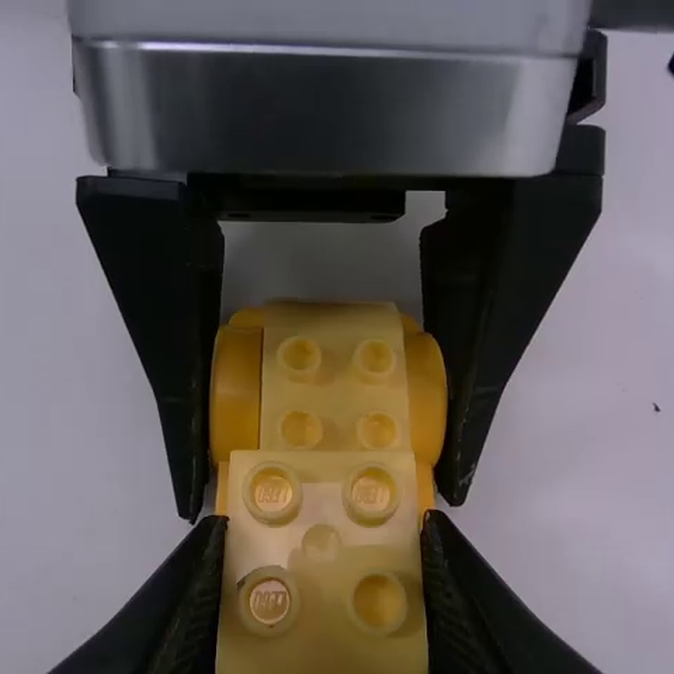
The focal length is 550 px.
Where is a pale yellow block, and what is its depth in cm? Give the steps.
Position in the image: (322, 597)
Edge pixels: (225, 561), (420, 561)
Size in pixels = 420 - 225 = 195 px
Actual size ≈ 3.2 cm
Depth = focal length × actual size / size in pixels = 550 × 3.2 / 195 = 9.0 cm
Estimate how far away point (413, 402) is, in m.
0.119
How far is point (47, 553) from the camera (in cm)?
13.7
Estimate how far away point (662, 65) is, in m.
0.233
